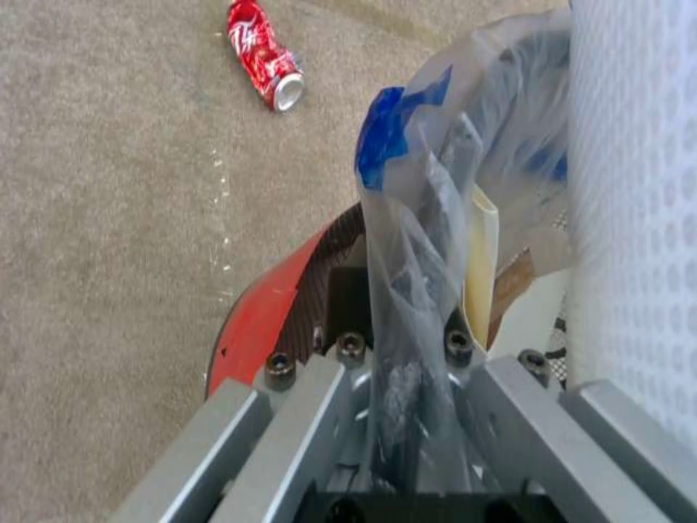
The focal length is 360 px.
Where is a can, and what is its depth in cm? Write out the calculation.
Pixel: (263, 54)
Edges: (242, 66), (279, 43)
Size in the image = √((279 − 242)² + (66 − 43)²) = 44 px
True size ≈ 6.1 cm
Distance = focal length × true size / size in the image = 360 × 6.1 / 44 = 49.9 cm
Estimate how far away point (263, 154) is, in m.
0.513
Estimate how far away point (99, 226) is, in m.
0.402
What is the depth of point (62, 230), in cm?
38.6
